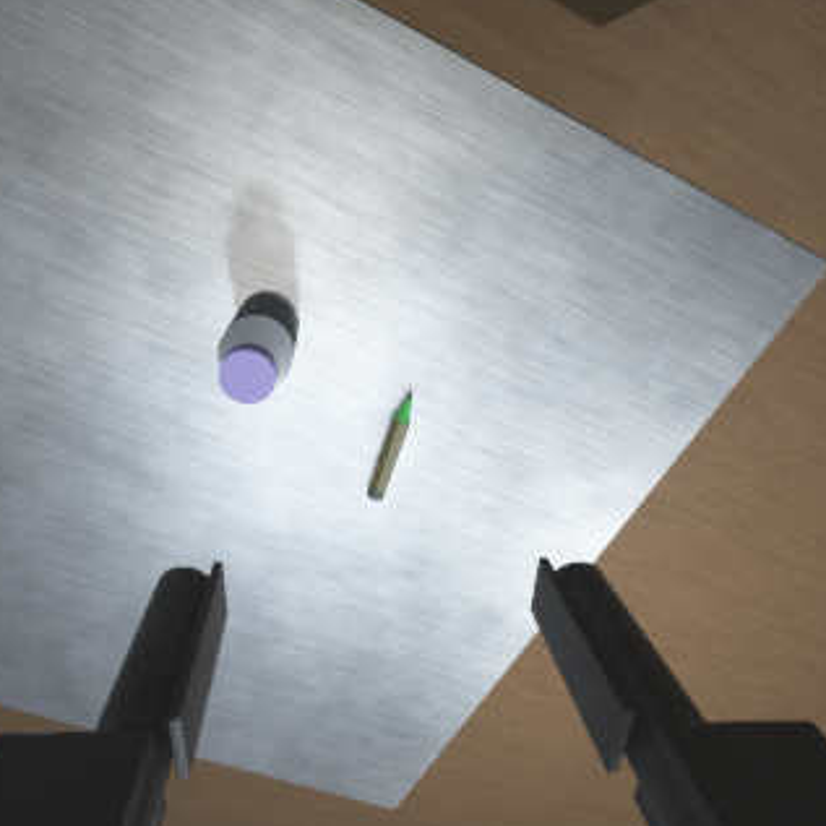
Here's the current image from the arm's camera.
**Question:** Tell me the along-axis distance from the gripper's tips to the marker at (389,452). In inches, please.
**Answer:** roughly 11.2 in

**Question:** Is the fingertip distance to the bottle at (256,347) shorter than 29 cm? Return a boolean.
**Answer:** true

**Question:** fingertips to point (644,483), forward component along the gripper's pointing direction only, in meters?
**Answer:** roughly 0.299 m

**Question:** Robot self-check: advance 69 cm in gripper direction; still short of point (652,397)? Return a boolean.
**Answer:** false

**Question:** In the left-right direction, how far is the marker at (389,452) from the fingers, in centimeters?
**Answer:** right: 3.5 cm

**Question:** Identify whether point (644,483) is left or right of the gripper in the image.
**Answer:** right

